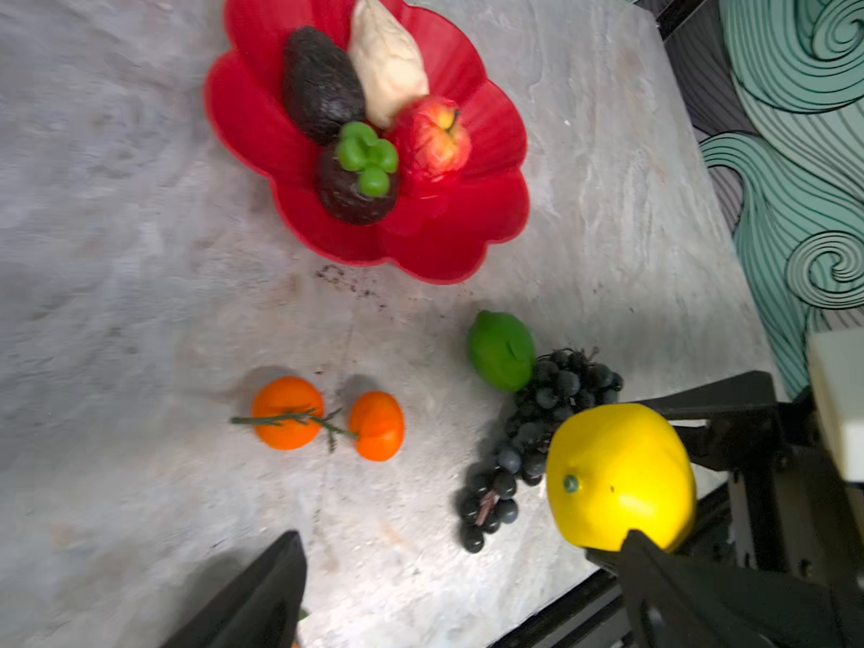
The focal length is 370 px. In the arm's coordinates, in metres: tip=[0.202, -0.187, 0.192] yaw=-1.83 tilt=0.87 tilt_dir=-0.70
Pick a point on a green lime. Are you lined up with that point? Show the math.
Green lime: at (501, 350)
Spot straight below the gripper: (336, 491)
Offset right in the picture ≈ 0.110 m
Offset up in the picture ≈ 0.094 m
Picture right, in the arm's axes = (cos(yaw), sin(yaw)) = (cos(-1.83), sin(-1.83)) = (-0.256, -0.967)
Picture up, in the arm's axes = (-sin(yaw), cos(yaw)) = (0.967, -0.256)
Move = offset right × picture right + offset up × picture up = 0.110 × (-0.256, -0.967) + 0.094 × (0.967, -0.256) = (0.063, -0.130) m
Goal = tip + move = (0.202, -0.187) + (0.063, -0.130) = (0.265, -0.317) m
Length of the move = √(0.063² + (-0.130)²) = 0.144 m
Lined up (within 0.02 m)? 0.144 ≥ 0.02, so no
